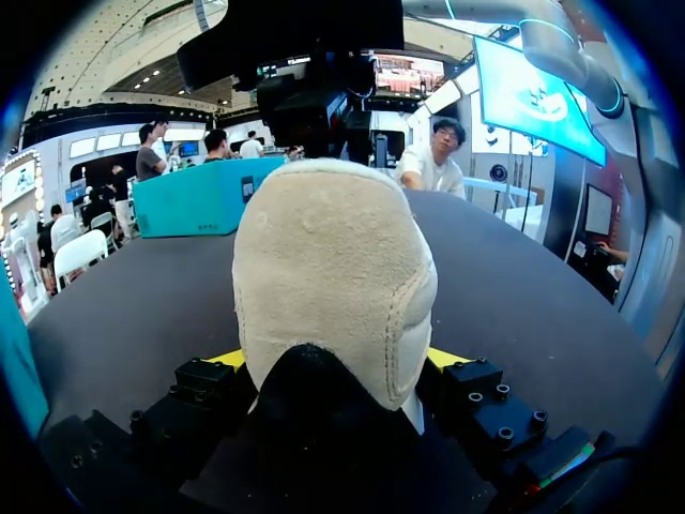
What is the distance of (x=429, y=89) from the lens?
4.535 meters

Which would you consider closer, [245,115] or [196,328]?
[196,328]

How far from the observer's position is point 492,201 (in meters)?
3.328

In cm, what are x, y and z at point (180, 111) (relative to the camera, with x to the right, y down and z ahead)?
(-507.7, -477.9, 461.2)

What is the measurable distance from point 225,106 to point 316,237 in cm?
877.1

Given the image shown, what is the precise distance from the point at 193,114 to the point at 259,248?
341.26 inches

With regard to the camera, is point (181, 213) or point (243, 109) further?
point (243, 109)

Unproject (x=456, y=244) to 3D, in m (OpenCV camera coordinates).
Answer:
(0.189, -0.029, 0.334)

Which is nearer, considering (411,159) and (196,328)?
(196,328)

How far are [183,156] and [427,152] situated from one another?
23.043ft

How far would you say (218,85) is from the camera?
4650mm

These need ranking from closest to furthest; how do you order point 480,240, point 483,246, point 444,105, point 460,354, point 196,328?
1. point 460,354
2. point 196,328
3. point 483,246
4. point 480,240
5. point 444,105

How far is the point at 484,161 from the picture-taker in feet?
11.799

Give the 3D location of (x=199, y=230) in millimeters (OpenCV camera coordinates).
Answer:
(-278, -63, 383)

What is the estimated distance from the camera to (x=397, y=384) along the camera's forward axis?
0.063 m

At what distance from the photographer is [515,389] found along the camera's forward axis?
0.326 ft

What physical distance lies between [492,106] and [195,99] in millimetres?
8326

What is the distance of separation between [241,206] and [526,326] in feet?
1.639

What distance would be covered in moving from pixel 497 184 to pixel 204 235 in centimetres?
253.1

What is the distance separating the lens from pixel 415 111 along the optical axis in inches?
219.82

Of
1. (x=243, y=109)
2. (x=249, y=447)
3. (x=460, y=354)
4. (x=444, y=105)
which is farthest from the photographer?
(x=243, y=109)

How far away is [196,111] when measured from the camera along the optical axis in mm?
5271

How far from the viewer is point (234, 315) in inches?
7.20
